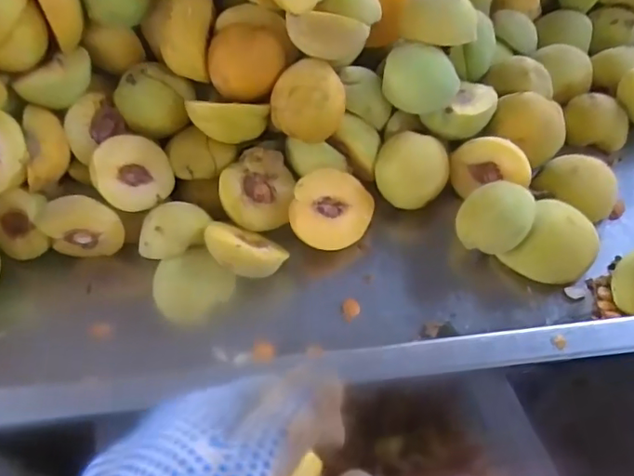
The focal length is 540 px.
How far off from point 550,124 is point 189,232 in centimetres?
29.5

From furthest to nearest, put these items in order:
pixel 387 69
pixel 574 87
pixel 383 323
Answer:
pixel 574 87
pixel 387 69
pixel 383 323

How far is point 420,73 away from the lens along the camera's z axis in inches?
16.48

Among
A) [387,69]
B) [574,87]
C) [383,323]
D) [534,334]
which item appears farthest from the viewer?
[574,87]

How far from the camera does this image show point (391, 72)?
42.0 cm

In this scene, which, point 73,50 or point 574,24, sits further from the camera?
point 574,24

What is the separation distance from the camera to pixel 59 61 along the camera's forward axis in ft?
1.369

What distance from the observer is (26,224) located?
0.425 meters

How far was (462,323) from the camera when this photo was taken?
1.252 feet

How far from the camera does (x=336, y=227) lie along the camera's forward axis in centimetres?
41.3

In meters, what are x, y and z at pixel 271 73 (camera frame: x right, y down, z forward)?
(-0.034, -0.125, 0.414)

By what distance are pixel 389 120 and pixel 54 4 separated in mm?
264

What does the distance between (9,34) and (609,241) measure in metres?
0.462

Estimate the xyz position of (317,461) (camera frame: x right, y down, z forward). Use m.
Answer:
(0.000, 0.104, 0.254)

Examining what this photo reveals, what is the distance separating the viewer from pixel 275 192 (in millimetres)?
427

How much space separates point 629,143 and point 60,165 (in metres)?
0.463

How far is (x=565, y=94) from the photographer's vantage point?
19.46 inches

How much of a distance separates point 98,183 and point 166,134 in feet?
0.233

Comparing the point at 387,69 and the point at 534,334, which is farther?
the point at 387,69

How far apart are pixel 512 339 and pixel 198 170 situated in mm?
264

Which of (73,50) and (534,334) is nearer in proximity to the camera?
(534,334)

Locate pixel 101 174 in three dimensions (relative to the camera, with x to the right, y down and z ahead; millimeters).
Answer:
(-161, -48, 407)

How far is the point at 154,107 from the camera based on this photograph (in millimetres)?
427
